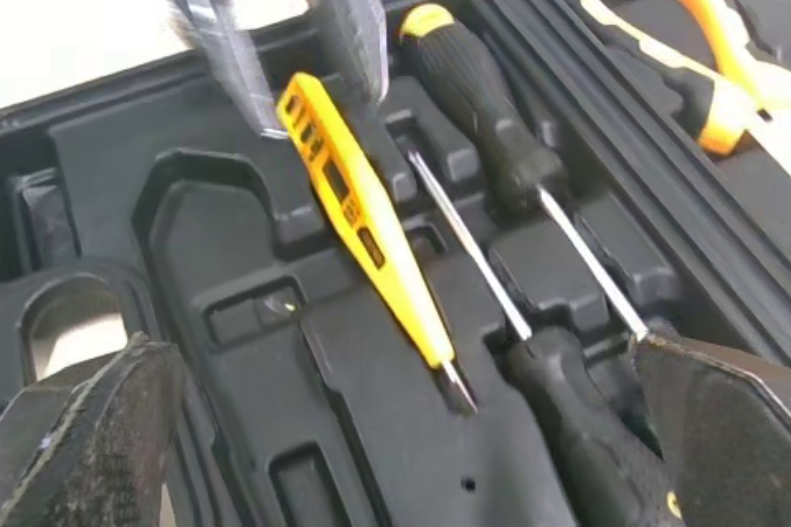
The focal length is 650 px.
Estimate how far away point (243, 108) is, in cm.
14.8
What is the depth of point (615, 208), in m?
0.185
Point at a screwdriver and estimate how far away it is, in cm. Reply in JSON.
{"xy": [354, 197], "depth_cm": 18.6}
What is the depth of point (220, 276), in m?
0.194
